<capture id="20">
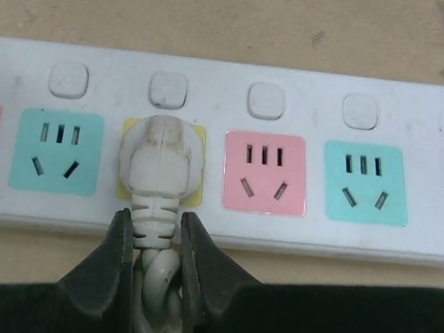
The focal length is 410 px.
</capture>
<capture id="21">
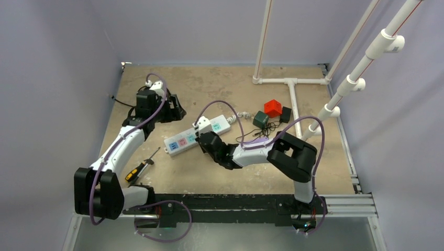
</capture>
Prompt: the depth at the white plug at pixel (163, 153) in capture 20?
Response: 138 millimetres

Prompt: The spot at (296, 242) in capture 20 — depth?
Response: 167 millimetres

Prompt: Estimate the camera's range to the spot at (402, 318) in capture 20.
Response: 35 millimetres

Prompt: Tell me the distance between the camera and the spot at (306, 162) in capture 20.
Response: 175 millimetres

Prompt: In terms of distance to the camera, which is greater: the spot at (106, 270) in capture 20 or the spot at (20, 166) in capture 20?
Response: the spot at (20, 166) in capture 20

